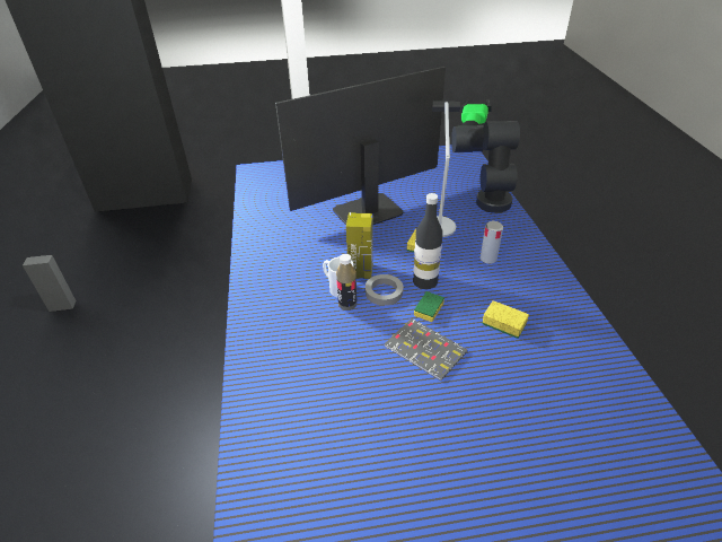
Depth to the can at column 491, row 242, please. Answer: 5.1 ft
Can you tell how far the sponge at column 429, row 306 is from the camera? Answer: 4.7 ft
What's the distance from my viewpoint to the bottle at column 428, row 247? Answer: 4.7 ft
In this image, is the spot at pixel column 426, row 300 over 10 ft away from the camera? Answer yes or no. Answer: no
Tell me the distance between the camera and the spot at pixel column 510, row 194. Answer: 6.1 ft
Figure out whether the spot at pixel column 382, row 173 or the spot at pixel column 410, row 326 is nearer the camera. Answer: the spot at pixel column 410, row 326
